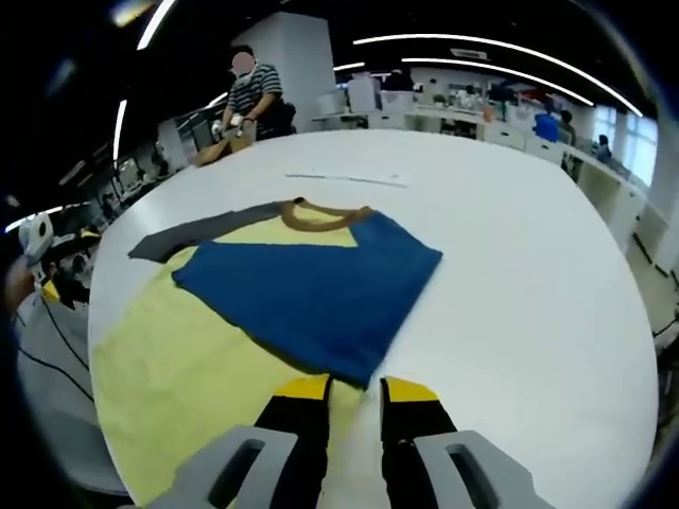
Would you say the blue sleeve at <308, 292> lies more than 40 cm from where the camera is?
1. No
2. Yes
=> 1
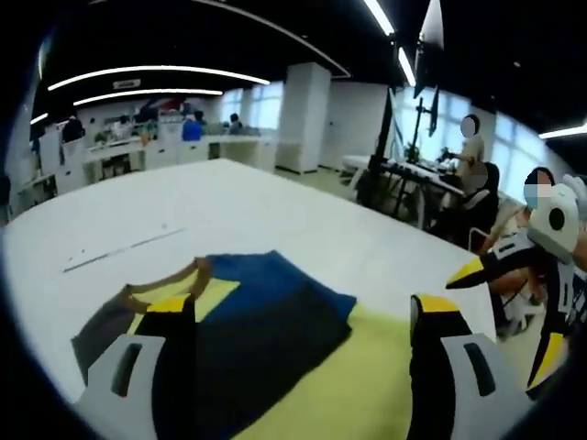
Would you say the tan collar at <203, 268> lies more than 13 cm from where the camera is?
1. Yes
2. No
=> 1
